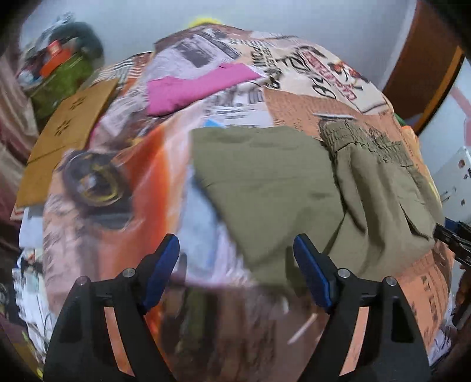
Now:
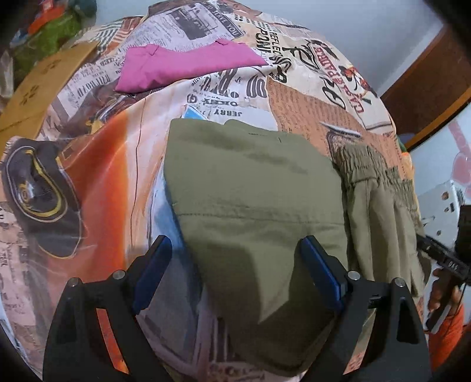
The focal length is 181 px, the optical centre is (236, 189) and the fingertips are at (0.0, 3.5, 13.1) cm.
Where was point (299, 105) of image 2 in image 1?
[293, 103]
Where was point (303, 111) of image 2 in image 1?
[296, 107]
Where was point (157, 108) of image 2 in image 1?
[182, 123]
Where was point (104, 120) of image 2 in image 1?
[143, 136]
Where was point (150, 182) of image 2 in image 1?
[185, 169]
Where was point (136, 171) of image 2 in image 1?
[173, 166]
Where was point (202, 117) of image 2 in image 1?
[217, 123]
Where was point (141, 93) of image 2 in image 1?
[169, 114]
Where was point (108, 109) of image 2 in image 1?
[144, 128]
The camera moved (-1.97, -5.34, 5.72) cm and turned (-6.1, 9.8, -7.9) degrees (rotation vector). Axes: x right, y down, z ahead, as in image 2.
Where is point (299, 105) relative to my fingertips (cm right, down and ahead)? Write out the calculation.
In image 1: (293, 103)
Lens distortion: too large to triangulate
Estimated depth ≈ 26.6 cm
Right of the camera ≈ 10.5 cm
Down from the camera ≈ -14.0 cm
Offset = (right, down, depth) − fingertips = (10.5, -14.0, 26.6) − (0.0, 3.5, 13.1) = (10.5, -17.5, 13.5) cm
Between the fingers? no
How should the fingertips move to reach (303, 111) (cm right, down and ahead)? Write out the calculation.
In image 1: (296, 107)
Lens distortion: too large to triangulate
Estimated depth ≈ 26.2 cm
Right of the camera ≈ 10.9 cm
Down from the camera ≈ -12.7 cm
Offset = (right, down, depth) − fingertips = (10.9, -12.7, 26.2) − (0.0, 3.5, 13.1) = (10.9, -16.2, 13.1) cm
Between the fingers? no
